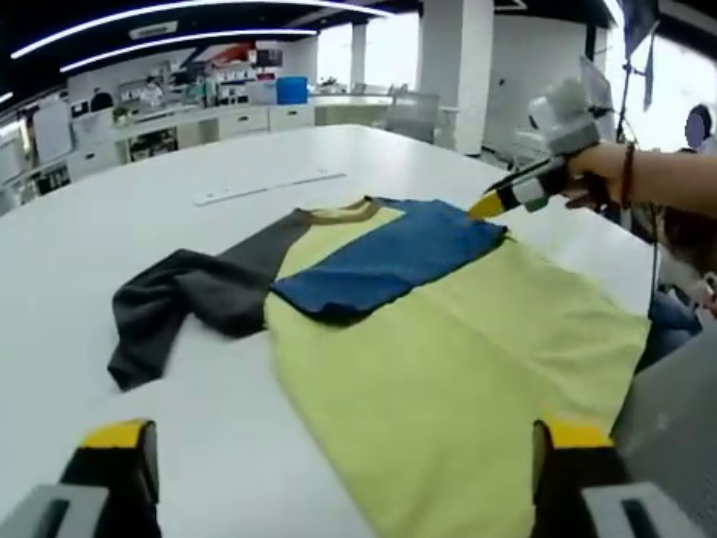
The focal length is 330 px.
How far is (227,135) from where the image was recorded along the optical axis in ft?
6.991

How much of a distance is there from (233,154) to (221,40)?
663.7 centimetres

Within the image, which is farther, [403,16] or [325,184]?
[403,16]

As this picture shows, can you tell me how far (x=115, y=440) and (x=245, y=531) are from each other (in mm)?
105

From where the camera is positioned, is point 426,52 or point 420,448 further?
point 426,52

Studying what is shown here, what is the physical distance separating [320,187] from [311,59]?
23.641 feet

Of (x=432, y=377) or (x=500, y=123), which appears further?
(x=500, y=123)

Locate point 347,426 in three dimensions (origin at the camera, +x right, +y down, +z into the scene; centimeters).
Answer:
(-0.7, 10.0, 18.8)

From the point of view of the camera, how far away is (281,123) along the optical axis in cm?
232.0

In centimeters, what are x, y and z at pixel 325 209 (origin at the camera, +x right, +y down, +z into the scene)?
(-4.7, -8.8, 46.7)

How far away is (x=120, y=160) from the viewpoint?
5.944ft

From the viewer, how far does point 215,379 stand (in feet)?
0.695

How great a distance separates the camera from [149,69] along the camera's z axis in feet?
14.669

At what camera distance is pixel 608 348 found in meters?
0.247

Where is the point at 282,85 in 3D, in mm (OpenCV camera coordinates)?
(-619, -1575, 2387)

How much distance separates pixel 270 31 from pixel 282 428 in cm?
760.1

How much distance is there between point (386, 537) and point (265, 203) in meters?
0.474

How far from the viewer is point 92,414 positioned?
16.3 centimetres

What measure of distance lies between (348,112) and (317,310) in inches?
123.76

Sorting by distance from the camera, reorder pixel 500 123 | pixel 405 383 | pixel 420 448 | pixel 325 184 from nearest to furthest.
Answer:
pixel 420 448, pixel 405 383, pixel 325 184, pixel 500 123

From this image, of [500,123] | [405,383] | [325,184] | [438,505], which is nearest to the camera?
[438,505]

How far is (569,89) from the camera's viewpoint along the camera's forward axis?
24.4cm

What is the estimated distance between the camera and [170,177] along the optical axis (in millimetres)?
649
